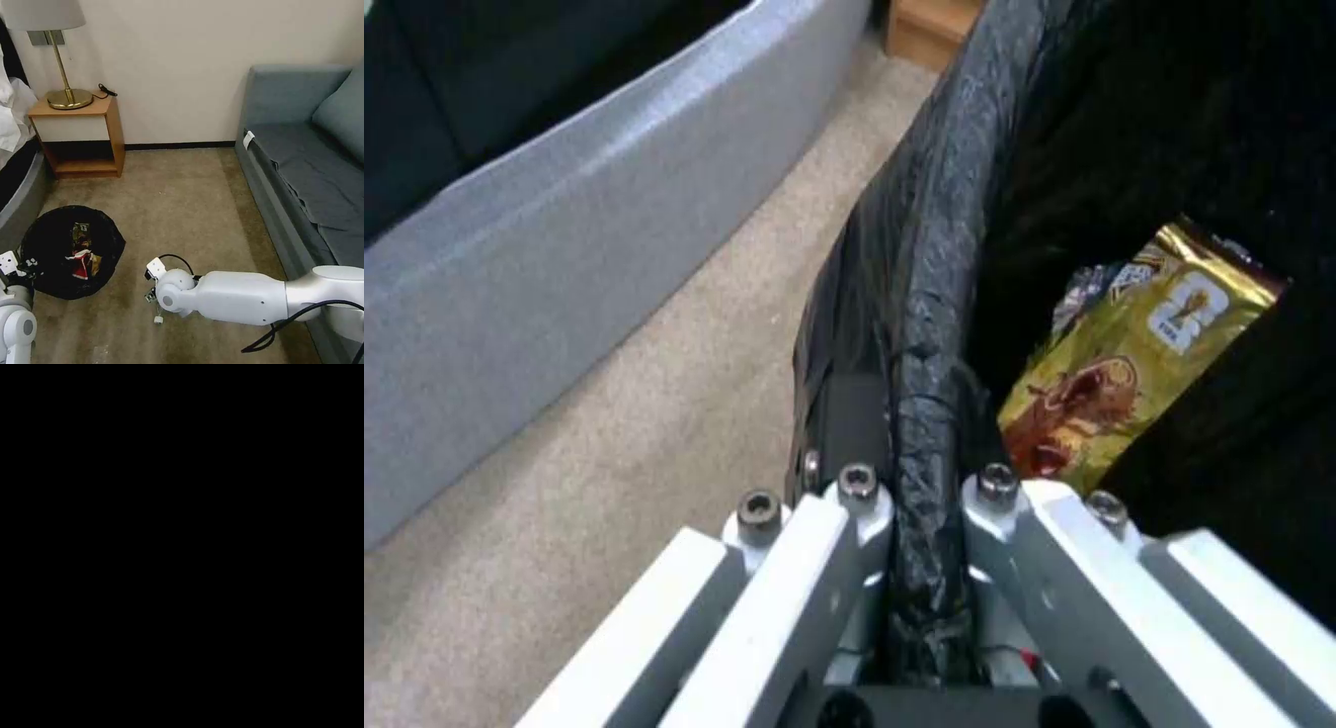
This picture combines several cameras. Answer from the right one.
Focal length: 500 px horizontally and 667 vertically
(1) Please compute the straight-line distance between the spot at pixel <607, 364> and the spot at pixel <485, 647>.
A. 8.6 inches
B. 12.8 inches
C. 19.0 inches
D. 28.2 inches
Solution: A
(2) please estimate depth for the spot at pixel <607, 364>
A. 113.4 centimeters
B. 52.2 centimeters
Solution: B
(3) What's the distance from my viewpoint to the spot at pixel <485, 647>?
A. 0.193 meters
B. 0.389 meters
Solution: B
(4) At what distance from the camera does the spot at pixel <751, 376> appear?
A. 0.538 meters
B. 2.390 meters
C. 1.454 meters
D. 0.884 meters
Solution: A
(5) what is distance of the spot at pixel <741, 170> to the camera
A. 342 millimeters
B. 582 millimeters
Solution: B
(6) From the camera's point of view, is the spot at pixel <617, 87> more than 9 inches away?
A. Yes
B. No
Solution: A
